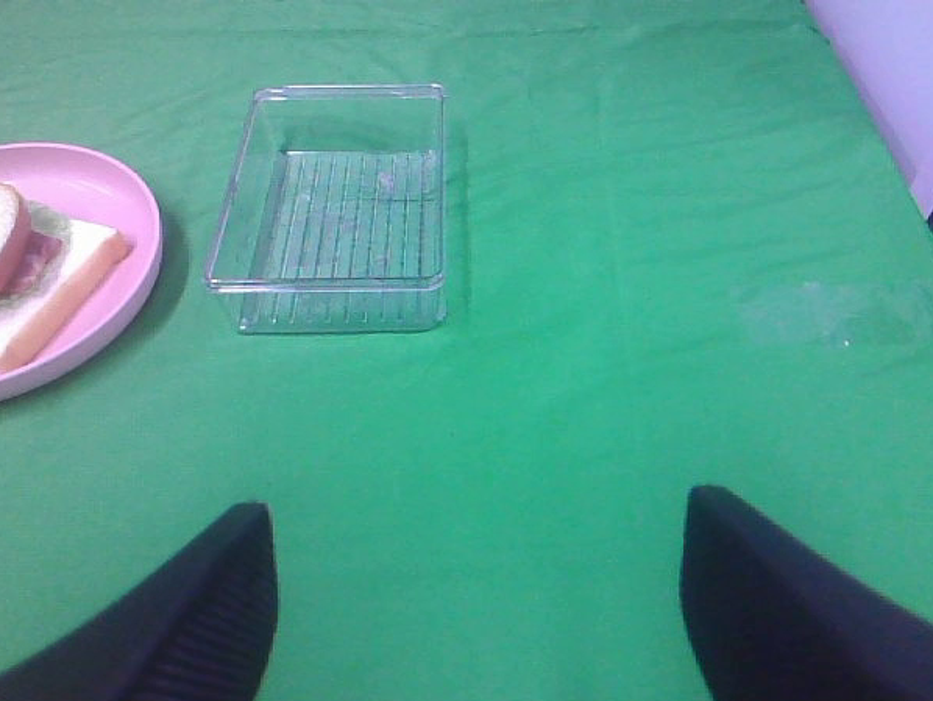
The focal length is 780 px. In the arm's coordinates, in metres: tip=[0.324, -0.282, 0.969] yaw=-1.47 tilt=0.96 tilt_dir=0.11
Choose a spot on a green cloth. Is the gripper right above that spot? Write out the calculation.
Green cloth: at (702, 288)
Where the gripper would land: below the image
Gap right in the image ≈ 0.150 m
Gap up in the image ≈ 0.259 m
Image right, in the arm's axes = (cos(yaw), sin(yaw)) = (cos(-1.47), sin(-1.47)) = (0.101, -0.995)
Image up, in the arm's axes = (-sin(yaw), cos(yaw)) = (0.995, 0.101)
Move = gap right × image right + gap up × image up = 0.150 × (0.101, -0.995) + 0.259 × (0.995, 0.101) = (0.273, -0.123) m
Goal = tip + move = (0.324, -0.282) + (0.273, -0.123) = (0.597, -0.405) m
Length of the move = √(0.273² + (-0.123)²) = 0.299 m
Lined up (within 0.02 m)? 0.299 ≥ 0.02, so no
